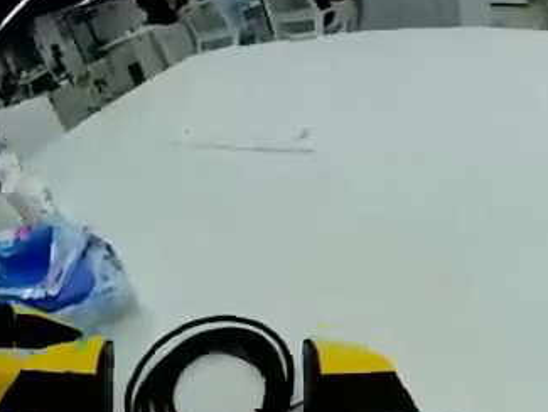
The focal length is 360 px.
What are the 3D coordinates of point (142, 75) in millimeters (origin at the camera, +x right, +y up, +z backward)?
(-1771, 1818, -4437)

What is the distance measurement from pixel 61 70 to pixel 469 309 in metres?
5.54

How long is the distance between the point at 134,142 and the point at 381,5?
49.02 inches

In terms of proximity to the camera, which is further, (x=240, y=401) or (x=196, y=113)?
(x=196, y=113)

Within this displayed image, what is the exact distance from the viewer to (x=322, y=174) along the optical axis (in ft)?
1.24

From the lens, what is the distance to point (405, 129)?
0.41 meters

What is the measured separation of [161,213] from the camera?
1.294ft

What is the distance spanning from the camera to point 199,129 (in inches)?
22.54

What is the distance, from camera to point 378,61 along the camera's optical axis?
0.63 m

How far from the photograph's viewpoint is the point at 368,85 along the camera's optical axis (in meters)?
0.54

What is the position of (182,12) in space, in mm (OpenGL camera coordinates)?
(-773, 1780, -2850)

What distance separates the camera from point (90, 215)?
43.1 centimetres

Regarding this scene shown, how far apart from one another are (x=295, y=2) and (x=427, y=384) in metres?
2.70

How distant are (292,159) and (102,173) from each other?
327 millimetres

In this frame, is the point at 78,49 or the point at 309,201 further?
the point at 78,49

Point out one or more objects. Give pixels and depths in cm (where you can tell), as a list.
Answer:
- cable (209,402)
- tissue pack (48,269): 30.4 cm

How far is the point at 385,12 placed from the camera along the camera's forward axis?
1.30m

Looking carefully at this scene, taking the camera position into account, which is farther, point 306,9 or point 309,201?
point 306,9
